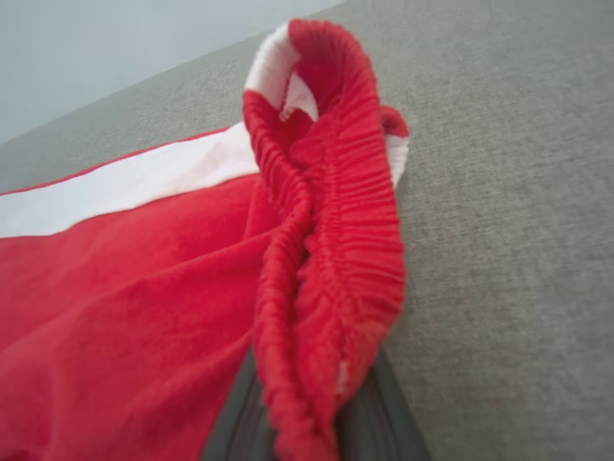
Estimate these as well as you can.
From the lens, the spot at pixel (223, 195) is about thirteen centimetres away.
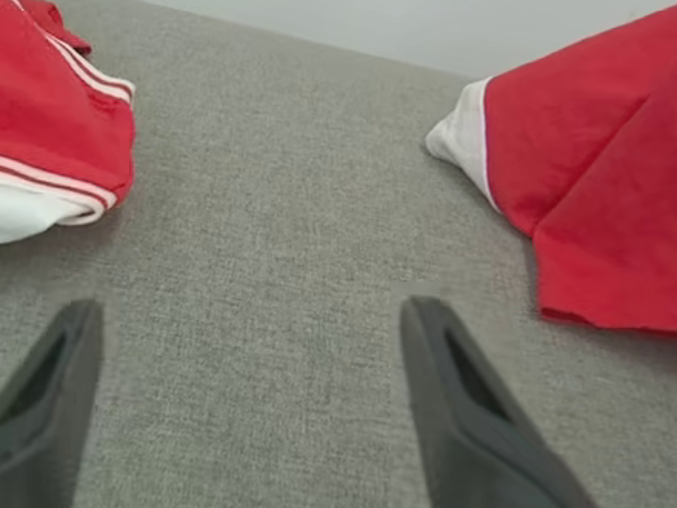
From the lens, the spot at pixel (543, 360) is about twenty-four centimetres away.
